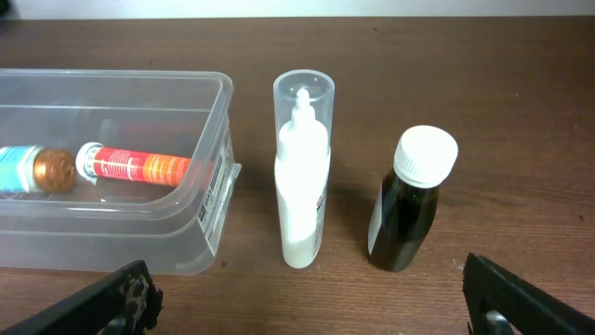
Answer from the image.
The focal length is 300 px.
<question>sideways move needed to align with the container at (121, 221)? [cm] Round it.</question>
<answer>9 cm to the left</answer>
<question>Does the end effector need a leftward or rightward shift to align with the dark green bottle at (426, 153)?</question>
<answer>right</answer>
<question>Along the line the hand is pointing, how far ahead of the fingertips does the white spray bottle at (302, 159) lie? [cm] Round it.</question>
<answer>approx. 7 cm</answer>
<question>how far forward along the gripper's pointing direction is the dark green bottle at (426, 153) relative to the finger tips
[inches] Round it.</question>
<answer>approx. 3 in</answer>
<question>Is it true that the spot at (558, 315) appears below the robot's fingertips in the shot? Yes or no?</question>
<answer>yes</answer>
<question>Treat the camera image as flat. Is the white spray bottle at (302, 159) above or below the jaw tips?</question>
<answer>above</answer>
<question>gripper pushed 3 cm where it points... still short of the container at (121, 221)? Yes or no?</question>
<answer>yes</answer>
